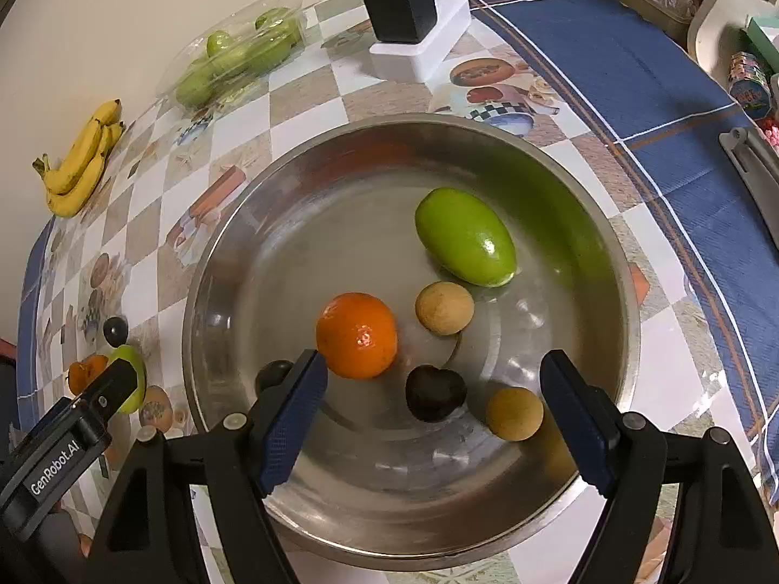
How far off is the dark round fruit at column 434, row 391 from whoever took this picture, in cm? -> Close to 13.4 cm.
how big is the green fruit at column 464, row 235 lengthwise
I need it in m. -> It measures roughly 0.055 m.
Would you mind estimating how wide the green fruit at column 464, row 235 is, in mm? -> About 34 mm, judging by the image.
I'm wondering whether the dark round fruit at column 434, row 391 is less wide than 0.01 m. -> no
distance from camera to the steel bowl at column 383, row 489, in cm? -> That's 13.8 cm.
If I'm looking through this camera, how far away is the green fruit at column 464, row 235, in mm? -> 146 mm from the camera.
